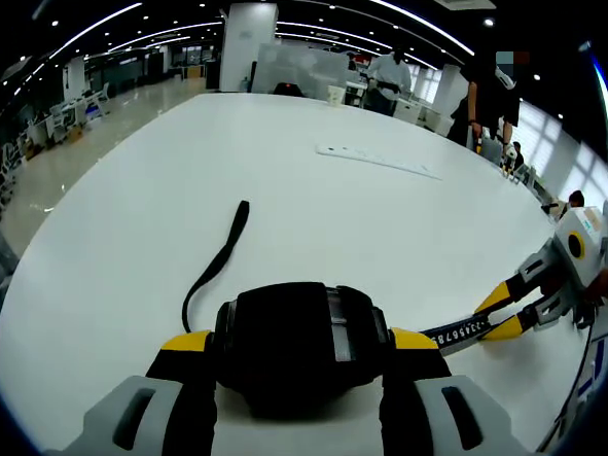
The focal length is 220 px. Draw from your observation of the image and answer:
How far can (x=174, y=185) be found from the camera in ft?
0.859

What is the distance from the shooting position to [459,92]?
3693 mm

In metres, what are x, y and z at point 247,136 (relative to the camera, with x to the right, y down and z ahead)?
(-0.118, -0.191, 0.415)

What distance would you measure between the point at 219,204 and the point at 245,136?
23.3cm

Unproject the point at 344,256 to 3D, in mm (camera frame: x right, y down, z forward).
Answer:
(41, 29, 217)

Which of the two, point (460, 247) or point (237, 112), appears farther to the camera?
point (237, 112)

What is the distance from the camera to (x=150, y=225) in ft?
0.671

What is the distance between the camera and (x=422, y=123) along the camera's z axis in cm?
458.3

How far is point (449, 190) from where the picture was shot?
15.96 inches

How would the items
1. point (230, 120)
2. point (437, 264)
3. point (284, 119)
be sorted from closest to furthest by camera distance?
point (437, 264)
point (230, 120)
point (284, 119)

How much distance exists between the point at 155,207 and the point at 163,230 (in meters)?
0.047

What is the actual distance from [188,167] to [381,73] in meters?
2.950

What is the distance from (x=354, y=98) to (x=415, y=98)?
336.7cm

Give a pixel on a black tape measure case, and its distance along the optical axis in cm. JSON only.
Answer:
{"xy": [299, 337], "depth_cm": 7.1}

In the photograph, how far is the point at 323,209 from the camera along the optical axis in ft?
0.884

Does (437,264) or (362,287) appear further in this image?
(437,264)

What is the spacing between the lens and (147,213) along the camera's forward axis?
217 millimetres

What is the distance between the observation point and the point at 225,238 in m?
0.211
